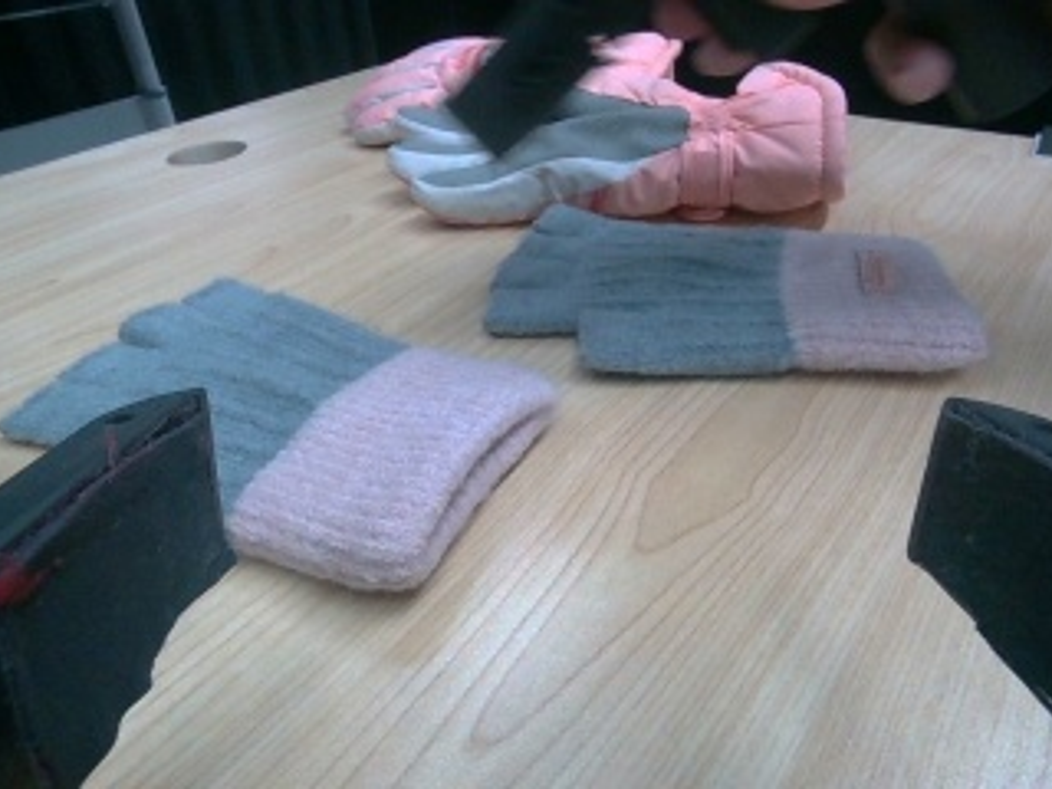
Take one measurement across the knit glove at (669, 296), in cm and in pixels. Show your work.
Physical size ≈ 15.5 cm
Edge pixels: (495, 281), (982, 325)
Size in the image = √((982 − 495)² + (325 − 281)²) = 489 px
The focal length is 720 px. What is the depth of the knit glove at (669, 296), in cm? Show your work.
Depth = focal length × physical size / size in the image = 720 × 15.5 / 489 = 22.8 cm
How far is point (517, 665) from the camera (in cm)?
14.5
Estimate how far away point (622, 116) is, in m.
0.313
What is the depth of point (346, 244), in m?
0.323
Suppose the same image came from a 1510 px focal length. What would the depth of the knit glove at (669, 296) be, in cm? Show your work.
Depth = focal length × physical size / size in the image = 1510 × 15.5 / 489 = 47.9 cm
